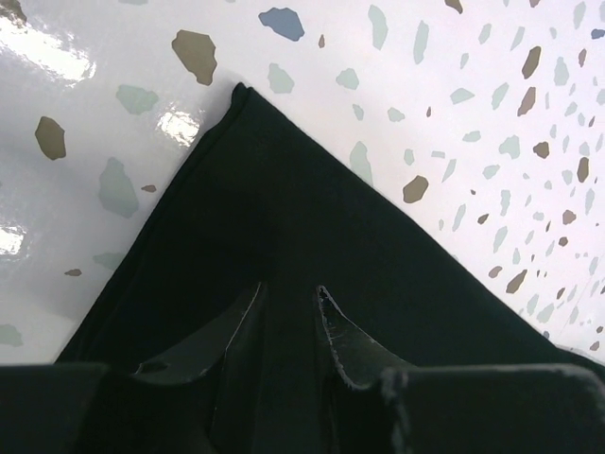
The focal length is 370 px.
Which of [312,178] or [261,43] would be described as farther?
[312,178]

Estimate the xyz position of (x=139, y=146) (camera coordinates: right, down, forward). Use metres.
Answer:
(-0.063, -0.031, 0.136)

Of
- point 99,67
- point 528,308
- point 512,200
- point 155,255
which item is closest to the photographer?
point 99,67

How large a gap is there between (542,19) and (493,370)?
0.261 m

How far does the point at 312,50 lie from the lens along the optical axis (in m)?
0.157

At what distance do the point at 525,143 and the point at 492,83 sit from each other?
0.054m

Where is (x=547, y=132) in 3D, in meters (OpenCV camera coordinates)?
(0.164, -0.067, 0.250)

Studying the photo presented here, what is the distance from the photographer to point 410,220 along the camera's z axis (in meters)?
0.208

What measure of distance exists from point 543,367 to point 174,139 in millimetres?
138

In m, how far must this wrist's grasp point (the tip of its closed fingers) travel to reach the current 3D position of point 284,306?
0.028

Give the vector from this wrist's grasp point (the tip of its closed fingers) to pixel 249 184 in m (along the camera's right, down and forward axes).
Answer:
(-0.017, -0.044, 0.008)

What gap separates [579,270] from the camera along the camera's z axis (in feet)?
1.069

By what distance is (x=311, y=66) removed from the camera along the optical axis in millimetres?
159

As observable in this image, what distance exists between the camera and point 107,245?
14.0cm

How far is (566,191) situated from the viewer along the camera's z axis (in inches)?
11.06

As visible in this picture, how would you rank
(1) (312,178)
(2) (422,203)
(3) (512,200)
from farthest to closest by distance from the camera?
1. (3) (512,200)
2. (2) (422,203)
3. (1) (312,178)

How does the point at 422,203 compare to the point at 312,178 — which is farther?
the point at 422,203

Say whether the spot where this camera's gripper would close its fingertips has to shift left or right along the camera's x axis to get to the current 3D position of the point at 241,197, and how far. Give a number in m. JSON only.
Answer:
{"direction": "left", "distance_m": 0.020}

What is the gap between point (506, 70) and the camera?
215 mm

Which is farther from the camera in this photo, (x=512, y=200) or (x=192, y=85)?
(x=512, y=200)

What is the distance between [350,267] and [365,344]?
3.94 inches

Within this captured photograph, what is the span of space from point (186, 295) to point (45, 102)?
0.084 metres

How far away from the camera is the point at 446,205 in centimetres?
22.2

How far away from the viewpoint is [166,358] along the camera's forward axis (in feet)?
0.249

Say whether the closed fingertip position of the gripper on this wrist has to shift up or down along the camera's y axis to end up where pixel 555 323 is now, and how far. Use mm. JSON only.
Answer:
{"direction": "down", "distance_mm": 61}

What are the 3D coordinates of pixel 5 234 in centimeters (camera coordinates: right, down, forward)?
(-10.4, 0.1, 12.4)
